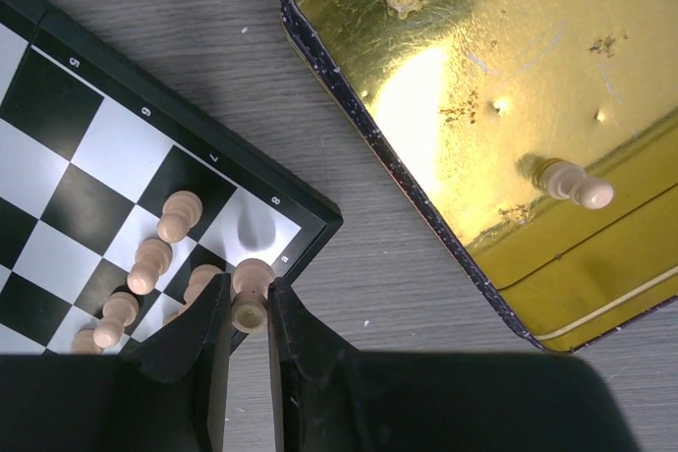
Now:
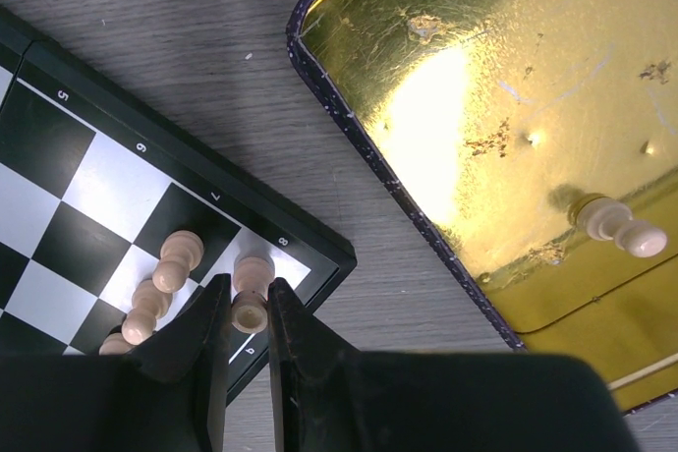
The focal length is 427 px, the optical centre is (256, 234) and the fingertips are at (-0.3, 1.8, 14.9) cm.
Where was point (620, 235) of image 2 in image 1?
[575, 191]
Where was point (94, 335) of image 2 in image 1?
[98, 294]
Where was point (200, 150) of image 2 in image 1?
[201, 116]
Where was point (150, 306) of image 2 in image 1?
[153, 260]
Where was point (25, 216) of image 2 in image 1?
[34, 178]
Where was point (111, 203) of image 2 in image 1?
[116, 165]
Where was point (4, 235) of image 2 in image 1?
[14, 196]
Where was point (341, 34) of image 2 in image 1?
[328, 10]
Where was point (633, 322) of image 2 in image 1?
[587, 275]
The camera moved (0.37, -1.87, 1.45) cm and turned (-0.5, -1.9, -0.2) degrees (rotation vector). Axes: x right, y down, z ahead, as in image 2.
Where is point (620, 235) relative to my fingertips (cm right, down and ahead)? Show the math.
Same point in image 1: (575, 191)
Lens distortion: small
Without the rotation = (575, 191) rotated by (0.5, 1.9, 0.2) degrees = (598, 187)
Parallax in y = 187 − 235 = -48 px
Pixels from centre = 187 − 234 = -47 px
Depth = (focal length × move down − pixels from centre × move ahead) / parallax = (427 × (-1.87) − (-47) × 1.45) / (-48) = (-798.49 − (-68.15)) / (-48) = -730.34 / (-48) = 15.2 cm
Right of the camera ≈ 13.2 cm
Down from the camera ≈ 0.0 cm
From the fingertips = (right, down, depth) − fingertips = (13.2, 0.0, 15.2) − (-0.3, 1.8, 14.9) = (13.5, -1.8, 0.3) cm
Would the fingertips close on that exact spot? no
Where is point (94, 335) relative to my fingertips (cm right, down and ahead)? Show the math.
Same point in image 1: (98, 294)
Lens distortion: small
Without the rotation = (98, 294) rotated by (0.5, 1.9, 0.2) degrees = (114, 289)
Parallax in y = 289 − 335 = -46 px
Pixels from centre = 289 − 234 = 55 px
Depth = (focal length × move down − pixels from centre × move ahead) / parallax = (427 × (-1.87) − 55 × 1.45) / (-46) = (-798.49 − 79.75) / (-46) = -878.24 / (-46) = 19.1 cm
Right of the camera = (x − centre x) × depth / focal length = (94 − 256) × 19.1 / 427 = -7.2 cm
Down from the camera = (y − centre y) × depth / focal length = (335 − 234) × 19.1 / 427 = 4.5 cm
From the fingertips = (right, down, depth) − fingertips = (-7.2, 4.5, 19.1) − (-0.3, 1.8, 14.9) = (-6.9, 2.7, 4.2) cm
Would the fingertips close on that exact spot? no
